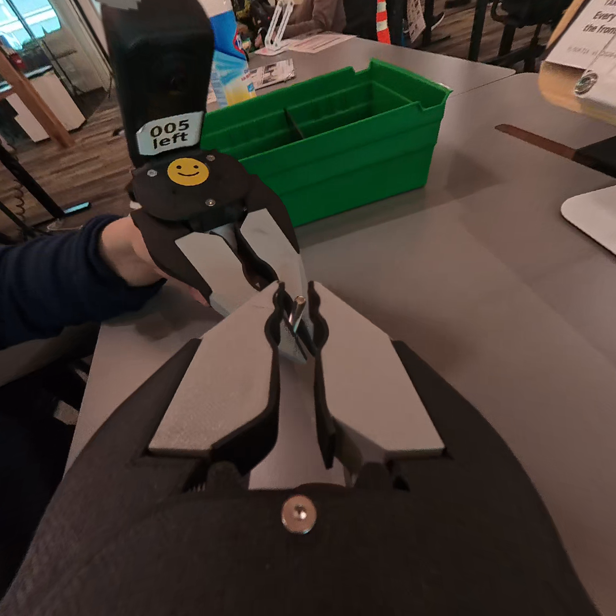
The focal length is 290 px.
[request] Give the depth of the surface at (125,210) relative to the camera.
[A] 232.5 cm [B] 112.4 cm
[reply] [A] 232.5 cm
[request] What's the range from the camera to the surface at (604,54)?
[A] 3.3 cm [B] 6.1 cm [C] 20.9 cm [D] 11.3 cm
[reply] [C] 20.9 cm
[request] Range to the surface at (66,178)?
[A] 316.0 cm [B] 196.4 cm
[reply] [A] 316.0 cm
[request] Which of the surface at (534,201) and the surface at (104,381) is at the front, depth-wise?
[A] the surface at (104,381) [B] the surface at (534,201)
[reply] [A] the surface at (104,381)
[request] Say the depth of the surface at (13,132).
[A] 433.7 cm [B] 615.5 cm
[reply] [A] 433.7 cm
